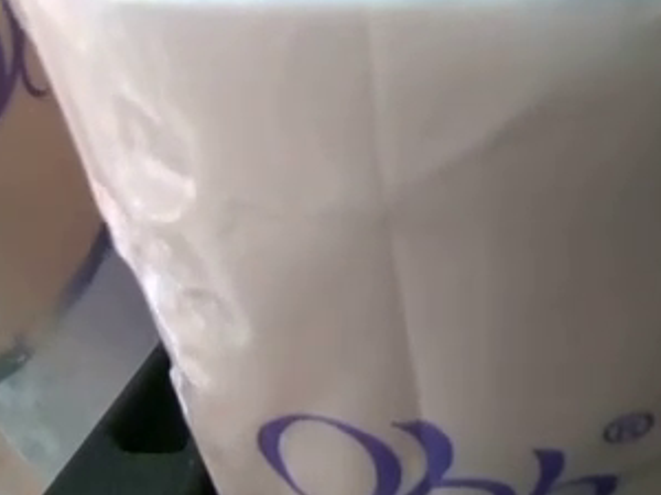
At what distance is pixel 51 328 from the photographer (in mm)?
137

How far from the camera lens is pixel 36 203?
126 millimetres

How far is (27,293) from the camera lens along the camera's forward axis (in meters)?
0.13

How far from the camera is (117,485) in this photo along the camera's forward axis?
0.272 feet

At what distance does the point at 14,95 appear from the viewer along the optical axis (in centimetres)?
11.6

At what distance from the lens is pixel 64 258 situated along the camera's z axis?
0.14 metres
